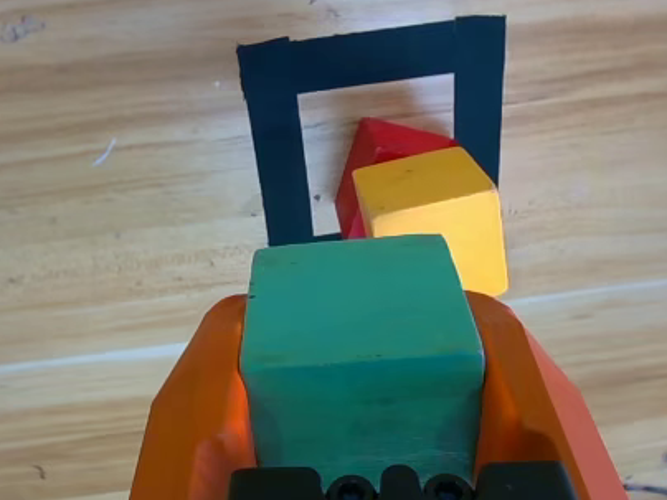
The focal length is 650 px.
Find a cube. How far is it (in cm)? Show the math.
Pixel: (362, 350)
Endpoints: (241, 368), (484, 356)
Apparent size = √((484 - 241)² + (368 - 356)²) = 243 px
Real size ≈ 4.2 cm
Depth = focal length × real size / apparent size = 650 × 4.2 / 243 = 11.2 cm
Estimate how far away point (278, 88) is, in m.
0.252
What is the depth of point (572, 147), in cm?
27.4
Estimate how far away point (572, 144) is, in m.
0.273
